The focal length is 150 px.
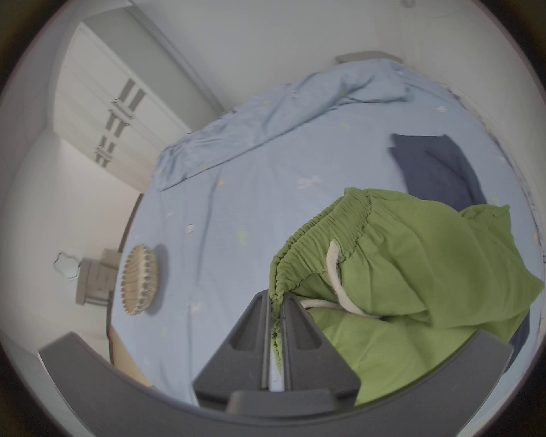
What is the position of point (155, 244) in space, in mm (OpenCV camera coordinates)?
(-525, 115, 543)

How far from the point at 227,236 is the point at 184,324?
0.279m

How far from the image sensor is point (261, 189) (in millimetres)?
387

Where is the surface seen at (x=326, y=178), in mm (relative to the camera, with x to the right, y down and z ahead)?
(120, -91, 316)

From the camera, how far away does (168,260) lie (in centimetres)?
44.6

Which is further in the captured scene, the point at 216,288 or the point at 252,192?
the point at 252,192

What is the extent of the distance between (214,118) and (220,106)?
0.165 meters

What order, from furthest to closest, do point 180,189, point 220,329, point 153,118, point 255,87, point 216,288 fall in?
1. point 255,87
2. point 153,118
3. point 180,189
4. point 216,288
5. point 220,329

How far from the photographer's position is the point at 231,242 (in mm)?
356

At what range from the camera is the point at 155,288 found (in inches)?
15.02

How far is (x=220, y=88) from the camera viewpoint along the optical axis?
1.047m

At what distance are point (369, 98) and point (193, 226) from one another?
73.7 centimetres

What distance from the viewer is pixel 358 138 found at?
1.060ft

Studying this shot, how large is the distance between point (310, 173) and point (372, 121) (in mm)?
264

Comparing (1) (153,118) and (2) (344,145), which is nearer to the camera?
(2) (344,145)

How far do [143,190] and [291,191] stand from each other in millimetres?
2321

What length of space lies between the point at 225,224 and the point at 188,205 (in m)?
0.254

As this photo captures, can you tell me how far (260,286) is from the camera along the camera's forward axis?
277 millimetres

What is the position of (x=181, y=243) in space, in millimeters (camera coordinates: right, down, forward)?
(-313, 83, 450)

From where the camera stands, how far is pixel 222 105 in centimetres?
120.5

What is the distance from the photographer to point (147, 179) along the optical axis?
146.5 cm

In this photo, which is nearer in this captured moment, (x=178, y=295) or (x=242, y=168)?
(x=178, y=295)

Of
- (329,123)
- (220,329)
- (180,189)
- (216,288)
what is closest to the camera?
(220,329)
